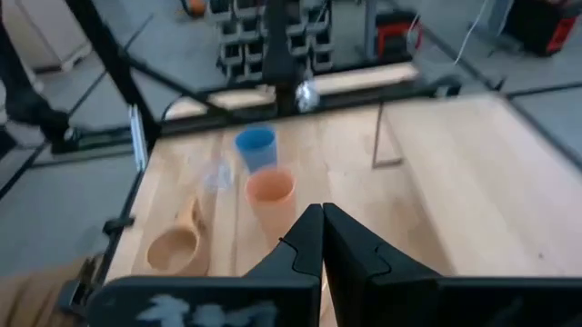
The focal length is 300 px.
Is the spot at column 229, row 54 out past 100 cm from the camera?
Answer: yes
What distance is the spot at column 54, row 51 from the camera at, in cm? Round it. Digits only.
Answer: 313
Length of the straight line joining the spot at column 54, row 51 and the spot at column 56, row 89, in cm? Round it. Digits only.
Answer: 45
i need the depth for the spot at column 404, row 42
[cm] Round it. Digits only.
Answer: 264
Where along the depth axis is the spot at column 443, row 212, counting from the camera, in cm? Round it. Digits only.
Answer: 35
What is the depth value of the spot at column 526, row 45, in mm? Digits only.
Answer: 2434
